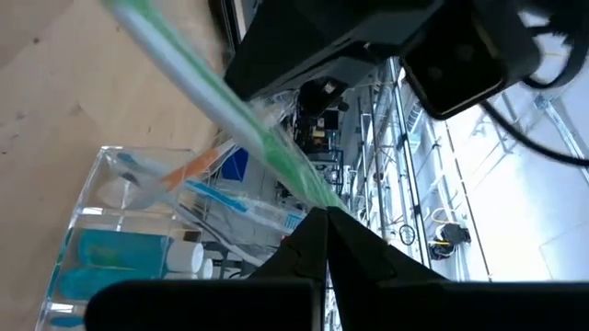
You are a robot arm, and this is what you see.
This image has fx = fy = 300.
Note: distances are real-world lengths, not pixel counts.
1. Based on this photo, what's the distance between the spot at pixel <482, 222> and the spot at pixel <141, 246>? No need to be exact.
3.9 m
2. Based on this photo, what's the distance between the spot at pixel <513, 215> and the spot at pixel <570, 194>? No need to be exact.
0.6 m
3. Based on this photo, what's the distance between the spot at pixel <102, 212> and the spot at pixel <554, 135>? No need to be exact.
3.3 m
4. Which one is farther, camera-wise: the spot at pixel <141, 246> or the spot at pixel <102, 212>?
the spot at pixel <102, 212>
